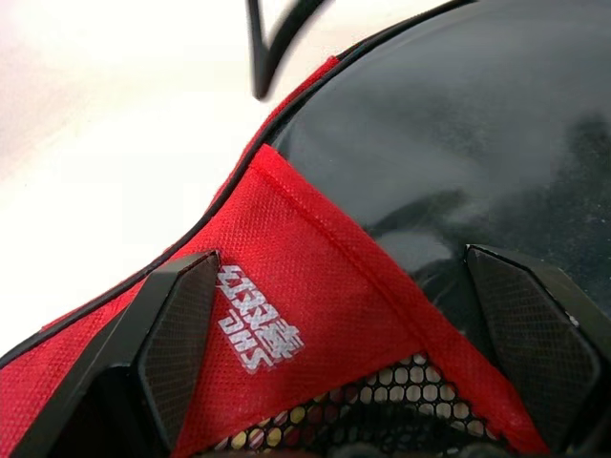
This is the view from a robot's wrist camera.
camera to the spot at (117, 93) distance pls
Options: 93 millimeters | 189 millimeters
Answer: 189 millimeters
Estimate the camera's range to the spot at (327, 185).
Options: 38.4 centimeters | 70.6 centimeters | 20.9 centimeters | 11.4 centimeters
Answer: 11.4 centimeters
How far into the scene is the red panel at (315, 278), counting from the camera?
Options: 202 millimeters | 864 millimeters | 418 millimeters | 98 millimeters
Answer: 98 millimeters
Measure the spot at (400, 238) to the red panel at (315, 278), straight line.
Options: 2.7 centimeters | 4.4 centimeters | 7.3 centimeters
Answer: 2.7 centimeters
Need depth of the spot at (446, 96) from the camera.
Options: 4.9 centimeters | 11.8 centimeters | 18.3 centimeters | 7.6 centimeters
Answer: 11.8 centimeters
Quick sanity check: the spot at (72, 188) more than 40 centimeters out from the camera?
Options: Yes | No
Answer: No
